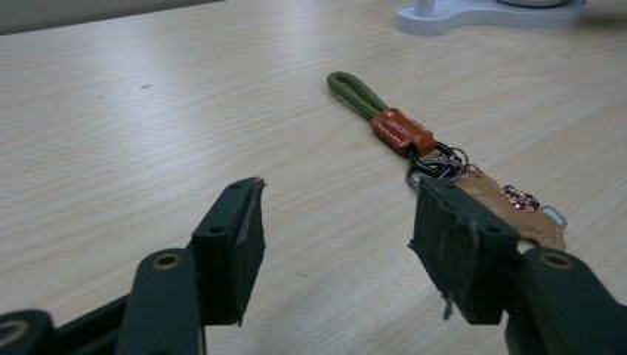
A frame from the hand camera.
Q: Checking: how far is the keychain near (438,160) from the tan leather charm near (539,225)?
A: roughly 5.6cm
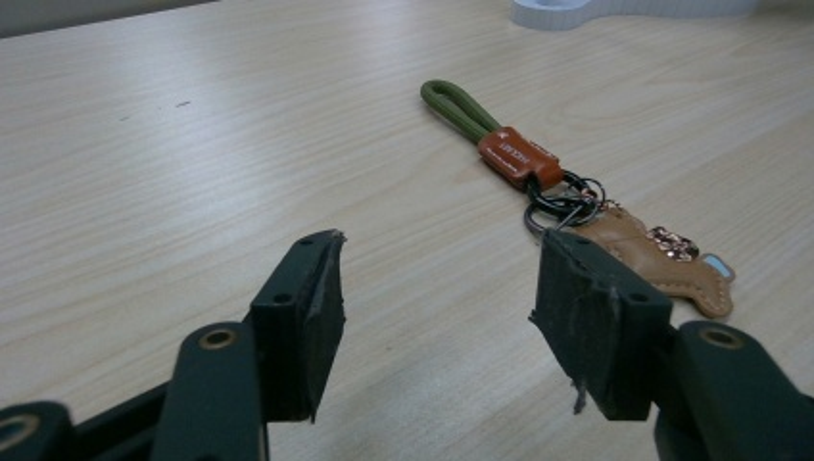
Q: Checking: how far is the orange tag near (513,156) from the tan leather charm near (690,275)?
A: roughly 8.3cm
